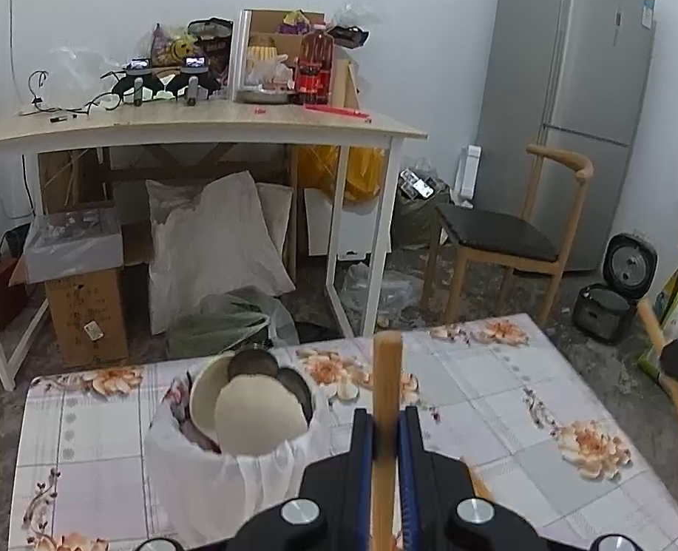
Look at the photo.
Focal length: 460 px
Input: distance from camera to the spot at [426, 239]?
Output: The depth is 2.177m.
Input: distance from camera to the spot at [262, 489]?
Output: The depth is 0.233m.
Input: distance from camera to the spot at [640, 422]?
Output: The depth is 1.174m.
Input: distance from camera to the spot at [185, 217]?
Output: The depth is 1.360m.
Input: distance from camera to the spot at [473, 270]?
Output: The depth is 2.113m.
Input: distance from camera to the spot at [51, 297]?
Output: The depth is 1.103m.
